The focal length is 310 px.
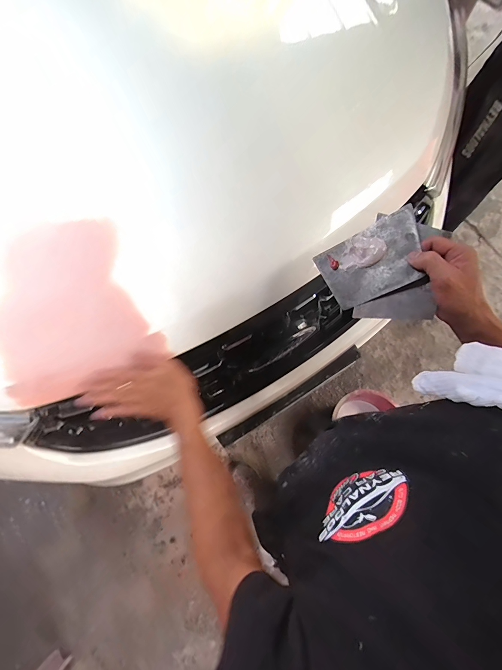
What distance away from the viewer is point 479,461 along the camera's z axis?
230 mm

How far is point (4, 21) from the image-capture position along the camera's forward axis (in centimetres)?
76.3

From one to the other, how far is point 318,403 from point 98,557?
1.07 metres

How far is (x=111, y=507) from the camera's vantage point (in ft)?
4.13

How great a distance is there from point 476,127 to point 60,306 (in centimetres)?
141.9

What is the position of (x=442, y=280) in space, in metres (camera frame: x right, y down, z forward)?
(0.230, -0.065, 0.374)

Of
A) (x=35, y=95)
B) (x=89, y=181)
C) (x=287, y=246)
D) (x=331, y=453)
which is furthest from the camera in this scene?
(x=287, y=246)

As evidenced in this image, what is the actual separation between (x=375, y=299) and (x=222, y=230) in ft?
3.17

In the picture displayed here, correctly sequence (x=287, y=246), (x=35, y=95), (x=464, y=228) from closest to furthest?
(x=35, y=95)
(x=287, y=246)
(x=464, y=228)

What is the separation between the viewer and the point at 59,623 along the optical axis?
116.4 centimetres

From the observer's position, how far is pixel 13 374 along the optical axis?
18.21 inches

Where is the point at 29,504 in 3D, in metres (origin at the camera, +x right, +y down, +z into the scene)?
(-0.914, 0.698, 1.287)

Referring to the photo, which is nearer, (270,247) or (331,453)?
(331,453)

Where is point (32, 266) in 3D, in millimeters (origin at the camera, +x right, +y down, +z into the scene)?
(-314, -98, 448)

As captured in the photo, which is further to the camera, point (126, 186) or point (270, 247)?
point (270, 247)

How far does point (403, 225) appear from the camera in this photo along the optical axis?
42.1cm

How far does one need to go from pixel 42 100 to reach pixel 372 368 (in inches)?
60.36

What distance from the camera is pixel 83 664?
1127mm

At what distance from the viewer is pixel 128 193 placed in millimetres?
1139

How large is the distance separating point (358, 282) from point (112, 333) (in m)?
0.38

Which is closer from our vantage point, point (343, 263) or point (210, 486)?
point (210, 486)

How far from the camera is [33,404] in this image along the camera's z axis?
48.3cm

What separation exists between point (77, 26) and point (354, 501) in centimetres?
122.0
